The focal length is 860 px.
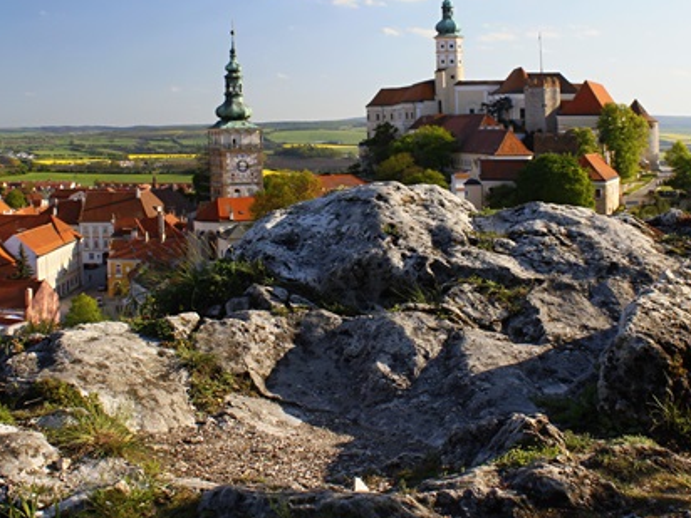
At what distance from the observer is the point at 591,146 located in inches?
2906

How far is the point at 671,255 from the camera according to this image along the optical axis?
10438 mm

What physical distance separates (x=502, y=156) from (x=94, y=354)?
71449 mm

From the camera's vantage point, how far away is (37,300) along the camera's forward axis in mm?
53670

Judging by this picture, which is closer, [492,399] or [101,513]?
[101,513]

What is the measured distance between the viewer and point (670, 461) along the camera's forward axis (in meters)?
5.57

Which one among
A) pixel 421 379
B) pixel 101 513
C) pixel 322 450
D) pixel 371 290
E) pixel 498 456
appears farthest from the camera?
pixel 371 290

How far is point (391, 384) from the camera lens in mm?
7831

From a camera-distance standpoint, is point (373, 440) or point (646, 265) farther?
point (646, 265)

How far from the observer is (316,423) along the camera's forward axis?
736 centimetres

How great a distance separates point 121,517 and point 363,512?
1.30 meters

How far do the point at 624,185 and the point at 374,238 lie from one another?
73052 millimetres

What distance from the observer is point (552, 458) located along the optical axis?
5.37 meters

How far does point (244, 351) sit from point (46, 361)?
184 cm

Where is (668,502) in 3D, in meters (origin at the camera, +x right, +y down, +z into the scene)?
(1.87, 1.41, 4.99)

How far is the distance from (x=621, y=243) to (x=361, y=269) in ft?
10.5

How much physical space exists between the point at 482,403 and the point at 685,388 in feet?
5.48

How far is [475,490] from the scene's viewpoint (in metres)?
4.92

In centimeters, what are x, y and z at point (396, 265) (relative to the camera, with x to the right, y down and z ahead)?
(57, 8, 962)

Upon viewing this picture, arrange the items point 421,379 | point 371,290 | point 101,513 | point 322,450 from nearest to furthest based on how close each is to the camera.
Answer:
point 101,513 → point 322,450 → point 421,379 → point 371,290

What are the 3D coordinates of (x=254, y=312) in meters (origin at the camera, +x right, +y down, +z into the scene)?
(-0.95, 0.56, 8.91)

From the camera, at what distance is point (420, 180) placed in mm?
68911

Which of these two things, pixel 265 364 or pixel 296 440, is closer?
pixel 296 440
